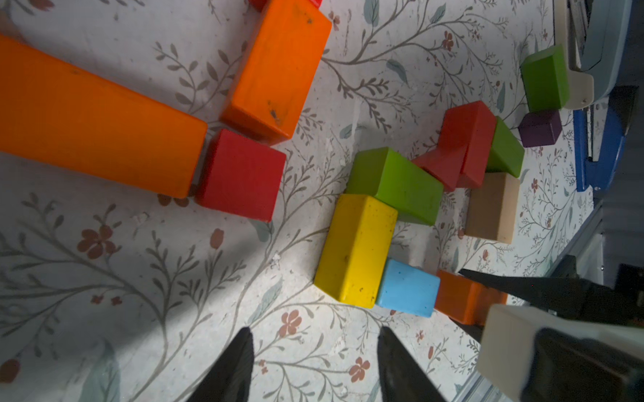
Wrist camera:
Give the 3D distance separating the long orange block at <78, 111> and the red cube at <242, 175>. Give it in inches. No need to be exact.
2
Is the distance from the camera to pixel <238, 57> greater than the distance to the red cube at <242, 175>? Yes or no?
Yes
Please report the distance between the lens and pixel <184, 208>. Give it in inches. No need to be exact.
4
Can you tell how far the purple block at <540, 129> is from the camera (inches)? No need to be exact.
11
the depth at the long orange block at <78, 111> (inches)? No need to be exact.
3
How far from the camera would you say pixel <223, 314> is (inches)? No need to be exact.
5
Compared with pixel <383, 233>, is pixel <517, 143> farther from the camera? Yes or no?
Yes
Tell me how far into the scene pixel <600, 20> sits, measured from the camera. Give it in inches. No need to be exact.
12
